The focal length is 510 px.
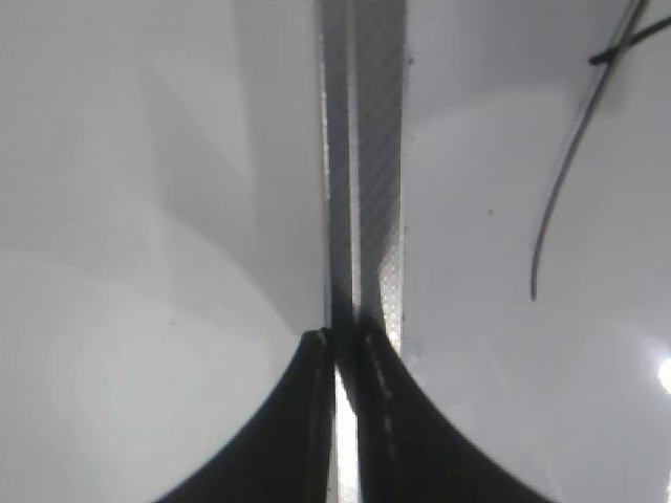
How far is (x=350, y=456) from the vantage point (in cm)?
13.3

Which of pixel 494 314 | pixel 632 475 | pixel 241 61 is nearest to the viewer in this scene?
pixel 241 61

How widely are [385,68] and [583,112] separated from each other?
47 mm

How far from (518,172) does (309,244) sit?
0.163 ft

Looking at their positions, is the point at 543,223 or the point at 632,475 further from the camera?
the point at 632,475

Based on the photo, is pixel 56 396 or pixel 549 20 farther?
pixel 56 396

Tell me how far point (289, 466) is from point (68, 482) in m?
0.117

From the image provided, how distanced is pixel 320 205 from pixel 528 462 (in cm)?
9.5

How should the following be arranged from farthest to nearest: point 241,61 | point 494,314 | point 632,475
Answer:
point 632,475 → point 494,314 → point 241,61

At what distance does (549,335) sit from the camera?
127 mm

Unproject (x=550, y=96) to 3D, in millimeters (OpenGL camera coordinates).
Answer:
(48, 31, -117)

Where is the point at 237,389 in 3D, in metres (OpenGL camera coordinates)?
(-0.027, -0.043, -0.142)

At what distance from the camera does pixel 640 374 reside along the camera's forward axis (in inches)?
5.24

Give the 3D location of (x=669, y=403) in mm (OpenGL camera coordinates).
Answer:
(96, -49, -150)

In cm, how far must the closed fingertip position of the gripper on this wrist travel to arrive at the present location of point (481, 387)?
3.6

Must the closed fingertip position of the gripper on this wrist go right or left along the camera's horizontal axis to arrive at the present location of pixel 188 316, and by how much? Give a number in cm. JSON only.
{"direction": "left", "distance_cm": 4.1}

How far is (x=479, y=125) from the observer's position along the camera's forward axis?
10.5 cm

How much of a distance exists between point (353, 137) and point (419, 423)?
0.162 feet

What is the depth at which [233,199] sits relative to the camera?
0.401ft

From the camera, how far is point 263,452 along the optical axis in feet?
0.235

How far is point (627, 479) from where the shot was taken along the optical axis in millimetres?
149

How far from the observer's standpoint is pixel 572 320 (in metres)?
0.125

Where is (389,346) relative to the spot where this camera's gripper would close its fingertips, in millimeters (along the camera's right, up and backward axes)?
(9, 12, 11)

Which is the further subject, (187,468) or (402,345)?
(187,468)

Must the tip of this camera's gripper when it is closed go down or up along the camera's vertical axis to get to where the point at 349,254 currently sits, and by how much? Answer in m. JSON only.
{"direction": "up", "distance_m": 0.031}

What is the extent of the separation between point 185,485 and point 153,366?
0.264ft

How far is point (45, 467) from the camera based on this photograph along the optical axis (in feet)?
0.488
